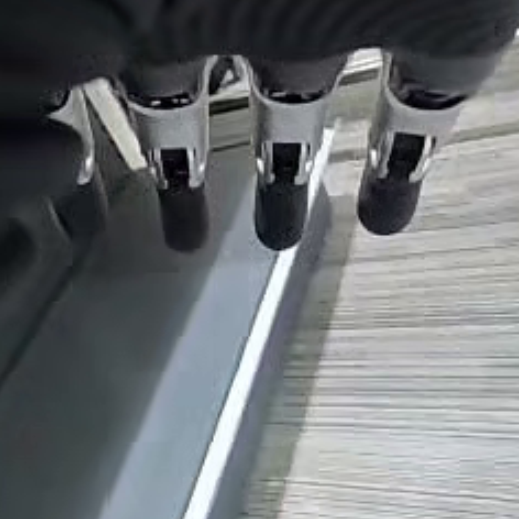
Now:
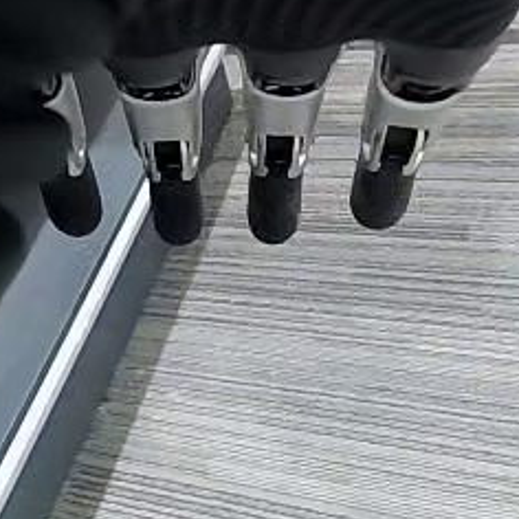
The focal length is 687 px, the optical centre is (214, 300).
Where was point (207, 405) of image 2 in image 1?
[349, 515]
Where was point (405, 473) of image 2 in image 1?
out of view
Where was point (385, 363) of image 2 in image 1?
out of view
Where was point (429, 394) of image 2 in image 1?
out of view
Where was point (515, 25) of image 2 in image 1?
out of view
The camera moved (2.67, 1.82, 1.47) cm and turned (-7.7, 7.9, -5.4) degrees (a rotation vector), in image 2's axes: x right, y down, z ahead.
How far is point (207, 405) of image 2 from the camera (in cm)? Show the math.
Match in image 1: (349, 515)
Lens distortion: small
With the camera's turn undone = (349, 515) rotated by (7.7, -7.9, 5.4) degrees = (234, 421)
Disparity in x = 234 - 207 = 27 px
Pixels from centre = 234 - 214 = 20 px
Depth = (focal length * move right - pixels from centre * move ahead) / disparity = (687 * 2.67 - 20 * 1.47) / 27 = (1834.29 - 29.4) / 27 = 1804.89 / 27 = 66.8 cm
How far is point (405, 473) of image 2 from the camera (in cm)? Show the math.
Match in image 1: out of view, so can't triangulate
Depth by eye: about 58.7 cm
